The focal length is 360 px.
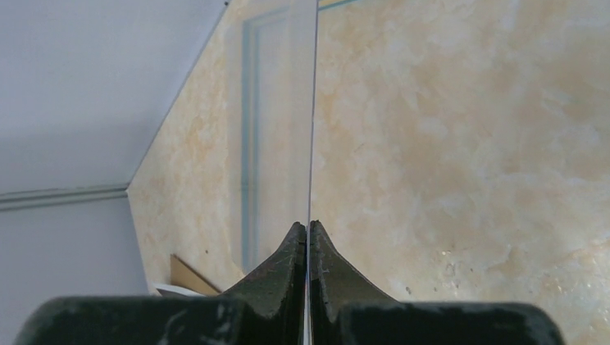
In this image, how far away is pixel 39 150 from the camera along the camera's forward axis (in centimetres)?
68.2

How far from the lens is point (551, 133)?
0.670ft

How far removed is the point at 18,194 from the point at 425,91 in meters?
0.92

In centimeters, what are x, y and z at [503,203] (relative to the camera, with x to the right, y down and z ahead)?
(13.1, 2.1, 22.8)

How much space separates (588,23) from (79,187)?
39.00 inches

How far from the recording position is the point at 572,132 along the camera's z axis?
19.6 centimetres

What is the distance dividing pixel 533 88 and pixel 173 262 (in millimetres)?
653

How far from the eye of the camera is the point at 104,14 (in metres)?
0.46

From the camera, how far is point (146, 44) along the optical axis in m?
0.52

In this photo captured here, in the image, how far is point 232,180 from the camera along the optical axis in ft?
1.63

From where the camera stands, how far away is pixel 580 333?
0.652 ft

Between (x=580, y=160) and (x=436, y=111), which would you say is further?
(x=436, y=111)

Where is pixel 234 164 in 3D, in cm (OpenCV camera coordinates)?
(-9.7, -1.1, 49.0)

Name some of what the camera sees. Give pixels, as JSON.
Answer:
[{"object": "thin clear pane", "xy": [307, 127]}]

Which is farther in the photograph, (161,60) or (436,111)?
(161,60)

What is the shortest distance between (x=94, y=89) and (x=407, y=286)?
21.94 inches

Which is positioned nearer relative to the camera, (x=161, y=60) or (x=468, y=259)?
(x=468, y=259)

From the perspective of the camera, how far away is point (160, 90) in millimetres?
630
